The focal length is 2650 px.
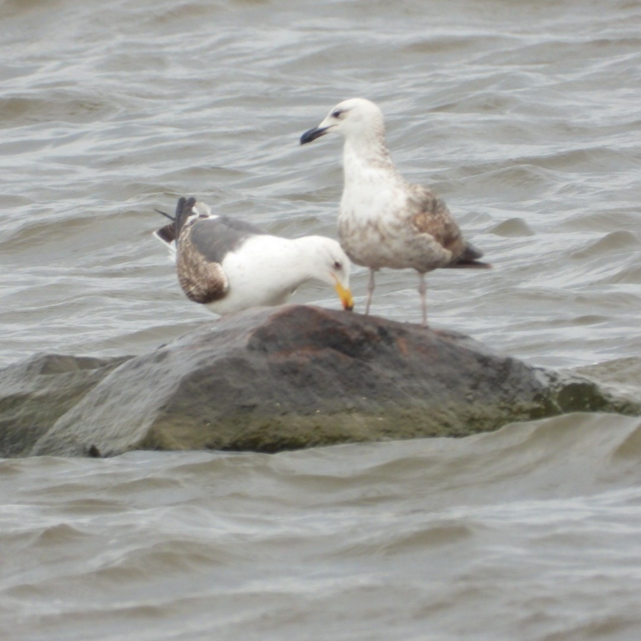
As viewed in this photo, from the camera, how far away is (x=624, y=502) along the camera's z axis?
10930 mm

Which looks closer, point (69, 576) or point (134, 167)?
point (69, 576)

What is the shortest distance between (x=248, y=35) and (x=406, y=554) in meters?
28.0

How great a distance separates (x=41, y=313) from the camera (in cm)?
2067

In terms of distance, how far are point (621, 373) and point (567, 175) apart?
39.4ft

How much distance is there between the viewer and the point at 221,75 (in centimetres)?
3497

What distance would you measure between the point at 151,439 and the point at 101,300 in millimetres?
9276

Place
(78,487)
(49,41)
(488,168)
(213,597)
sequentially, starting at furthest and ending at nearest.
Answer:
(49,41), (488,168), (78,487), (213,597)

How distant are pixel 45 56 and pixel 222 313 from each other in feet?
71.2

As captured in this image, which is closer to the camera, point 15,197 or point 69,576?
point 69,576

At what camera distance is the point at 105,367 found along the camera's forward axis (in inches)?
551

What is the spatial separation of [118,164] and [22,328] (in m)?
10.1

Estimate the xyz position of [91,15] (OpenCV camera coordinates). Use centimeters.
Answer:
(-336, -447, 3881)

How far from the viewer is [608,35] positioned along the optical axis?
35.9m

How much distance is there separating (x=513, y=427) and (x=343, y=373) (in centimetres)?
90

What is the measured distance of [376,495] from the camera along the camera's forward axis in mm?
11469

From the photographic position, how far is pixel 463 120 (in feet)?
103

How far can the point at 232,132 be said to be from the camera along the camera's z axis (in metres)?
31.6

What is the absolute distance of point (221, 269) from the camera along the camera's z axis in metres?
14.6

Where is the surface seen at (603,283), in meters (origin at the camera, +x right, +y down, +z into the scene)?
(2.21, -0.29, 20.72)

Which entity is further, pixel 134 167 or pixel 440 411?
pixel 134 167

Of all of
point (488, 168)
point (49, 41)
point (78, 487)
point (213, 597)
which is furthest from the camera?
point (49, 41)

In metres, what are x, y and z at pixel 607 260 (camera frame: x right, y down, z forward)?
(2.38, -0.49, 21.95)
